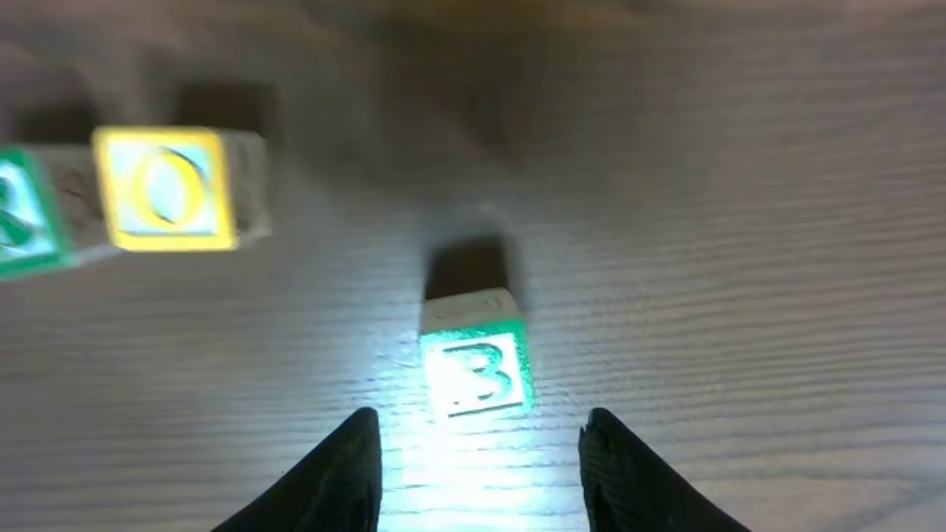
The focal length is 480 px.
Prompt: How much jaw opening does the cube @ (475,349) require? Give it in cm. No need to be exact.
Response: 3

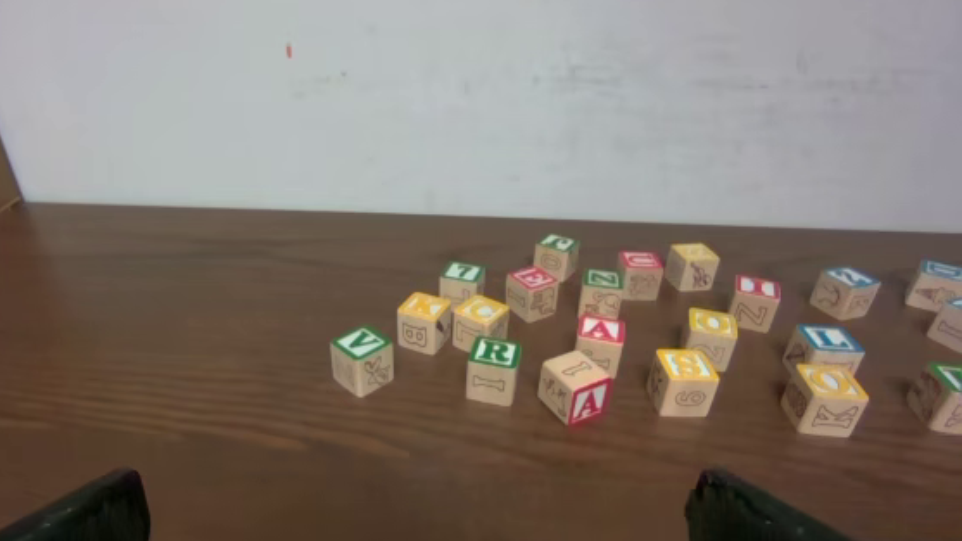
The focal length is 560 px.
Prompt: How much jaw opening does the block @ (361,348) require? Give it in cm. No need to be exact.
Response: 4

